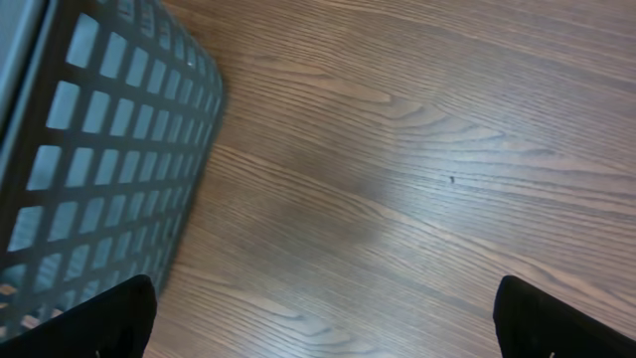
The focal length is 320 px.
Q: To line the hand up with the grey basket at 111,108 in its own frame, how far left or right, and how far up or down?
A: Left 0.14 meters; up 0.02 meters
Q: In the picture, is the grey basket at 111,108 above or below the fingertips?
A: Above
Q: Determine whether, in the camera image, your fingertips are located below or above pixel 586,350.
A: Above
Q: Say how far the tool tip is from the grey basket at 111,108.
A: Approximately 0.20 meters
